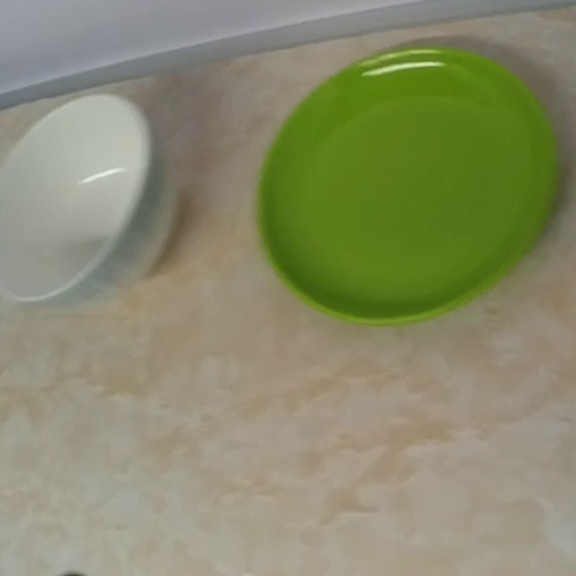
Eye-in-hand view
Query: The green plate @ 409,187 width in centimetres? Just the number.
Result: 14.8
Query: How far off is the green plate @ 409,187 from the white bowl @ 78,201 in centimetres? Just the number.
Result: 19.9
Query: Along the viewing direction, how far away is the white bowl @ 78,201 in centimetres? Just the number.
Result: 37.4
